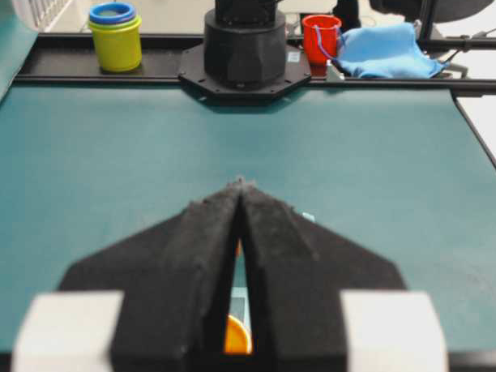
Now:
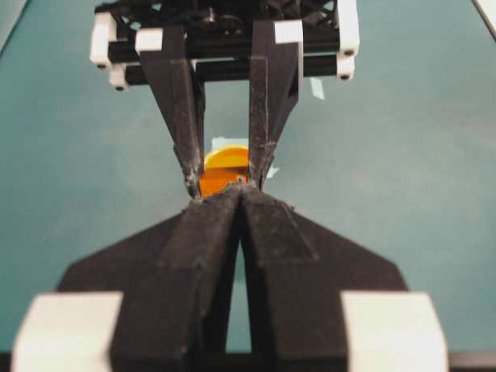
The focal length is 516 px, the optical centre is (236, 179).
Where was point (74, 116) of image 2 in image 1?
[28, 247]
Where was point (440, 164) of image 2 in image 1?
[477, 338]
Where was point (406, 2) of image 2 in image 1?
[415, 125]
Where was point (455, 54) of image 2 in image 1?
[476, 189]
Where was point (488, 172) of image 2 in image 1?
out of view
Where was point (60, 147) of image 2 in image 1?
[4, 290]
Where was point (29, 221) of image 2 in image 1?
out of view
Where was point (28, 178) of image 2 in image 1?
out of view
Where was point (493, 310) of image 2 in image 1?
out of view
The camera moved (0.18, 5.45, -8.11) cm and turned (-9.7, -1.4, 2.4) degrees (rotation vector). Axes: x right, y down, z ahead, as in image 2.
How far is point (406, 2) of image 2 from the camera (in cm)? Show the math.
Match in image 1: (415, 125)
Lens distortion: small
With the camera's turn undone = (415, 125) rotated by (9.7, 1.4, -2.4) degrees = (431, 25)
Shift in x = 431 - 406 = 25 px
Pixels from centre = 431 - 236 = 195 px
Depth = (focal length × move right - pixels from centre × move ahead) / shift = (516 × 0.18 - 195 × (-8.11)) / 25 = (92.88 - (-1581.45)) / 25 = 1674.33 / 25 = 67.0 cm
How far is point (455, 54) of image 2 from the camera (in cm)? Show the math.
Match in image 1: (476, 189)
Lens distortion: small
With the camera's turn undone = (476, 189) rotated by (9.7, 1.4, -2.4) degrees = (493, 90)
Shift in x = 493 - 455 = 38 px
Pixels from centre = 493 - 236 = 257 px
Depth = (focal length × move right - pixels from centre × move ahead) / shift = (516 × 0.18 - 257 × (-8.11)) / 38 = (92.88 - (-2084.27)) / 38 = 2177.15 / 38 = 57.3 cm
